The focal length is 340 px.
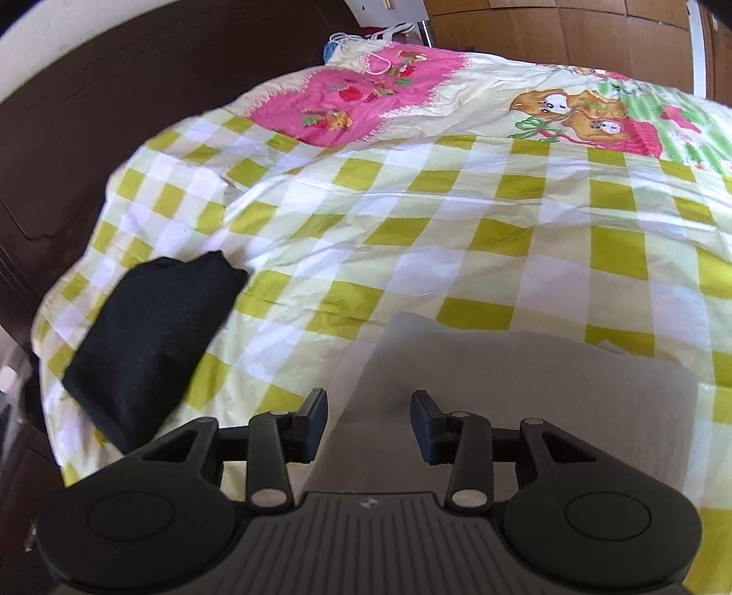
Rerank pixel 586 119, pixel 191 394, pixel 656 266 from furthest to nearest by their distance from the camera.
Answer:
1. pixel 586 119
2. pixel 191 394
3. pixel 656 266

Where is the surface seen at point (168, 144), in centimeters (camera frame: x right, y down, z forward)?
(-38.4, -33.2, 51.1)

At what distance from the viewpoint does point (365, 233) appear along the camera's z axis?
36.1cm

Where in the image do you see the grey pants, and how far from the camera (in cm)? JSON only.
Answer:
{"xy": [517, 403], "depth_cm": 16.5}

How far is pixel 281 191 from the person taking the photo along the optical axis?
454 millimetres

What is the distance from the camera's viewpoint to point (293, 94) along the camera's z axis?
64.9 centimetres

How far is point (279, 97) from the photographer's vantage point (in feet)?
2.077

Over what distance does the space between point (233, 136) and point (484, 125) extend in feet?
1.514

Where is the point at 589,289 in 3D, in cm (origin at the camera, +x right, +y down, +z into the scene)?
(16.8, -2.1, 22.0)

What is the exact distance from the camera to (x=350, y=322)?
0.924 ft

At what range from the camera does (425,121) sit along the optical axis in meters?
0.553

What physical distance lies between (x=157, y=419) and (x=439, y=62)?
1.151 meters

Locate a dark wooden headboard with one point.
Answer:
(92, 115)

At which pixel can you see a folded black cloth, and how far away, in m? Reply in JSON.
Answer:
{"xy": [151, 339], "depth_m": 0.299}

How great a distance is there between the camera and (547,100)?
1.670ft

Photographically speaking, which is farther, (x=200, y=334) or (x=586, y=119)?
(x=586, y=119)

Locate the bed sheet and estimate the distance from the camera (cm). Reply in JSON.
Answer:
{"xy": [458, 229], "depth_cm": 31.7}

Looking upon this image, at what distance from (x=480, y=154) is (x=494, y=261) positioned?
23.6 centimetres

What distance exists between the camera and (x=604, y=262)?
0.230 metres

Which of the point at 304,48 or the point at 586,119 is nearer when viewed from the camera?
the point at 586,119

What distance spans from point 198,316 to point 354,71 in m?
0.870
